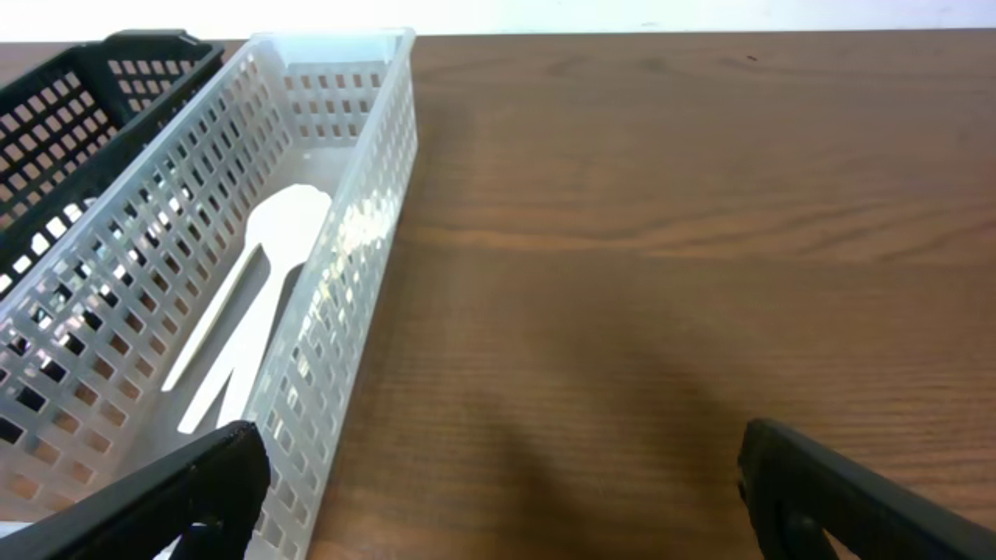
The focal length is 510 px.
Question: How much left-right adjustment before the fingers are lined up with the white perforated basket located at [299, 117] in centimeters? Reply in plain English.
Answer: The side-to-side move that centers the gripper on the white perforated basket located at [299, 117] is 15.3 centimeters left.

Question: Estimate how far from the lens the white perforated basket located at [299, 117] is. Report lengths in centimeters. Reply in plain English.
Answer: The estimated depth of the white perforated basket located at [299, 117] from the camera is 39.1 centimeters.

Question: The handle located at [220, 301] within 50 centimeters of the fingers' ends? Reply YES or NO.
Answer: YES

